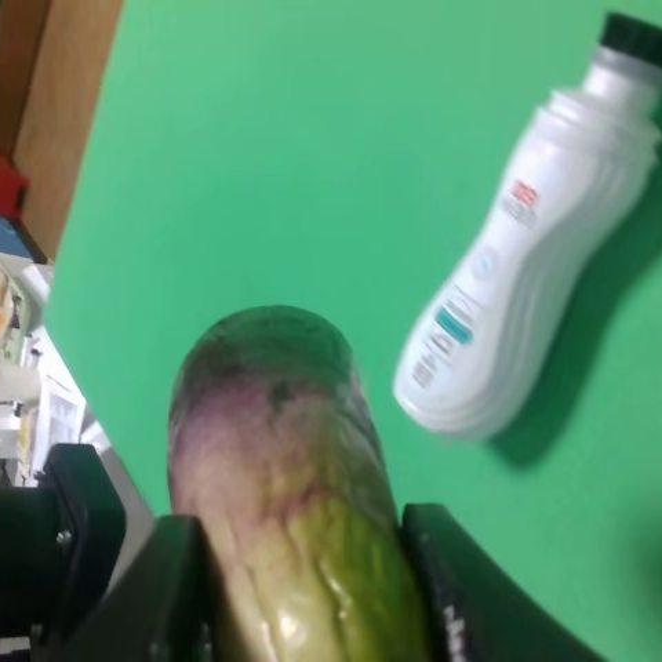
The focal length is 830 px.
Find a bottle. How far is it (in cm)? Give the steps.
Position in the image: (577, 173)
Opposite edges: (431, 431), (657, 28)
Apparent size = sqrt((657 - 431)^2 + (431 - 28)^2) = 462 px
True size ≈ 14.2 cm
Depth = focal length * true size / apparent size = 830 * 14.2 / 462 = 25.5 cm
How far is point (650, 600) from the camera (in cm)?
25.1
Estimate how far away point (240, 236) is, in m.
0.478
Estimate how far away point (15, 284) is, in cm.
150.3
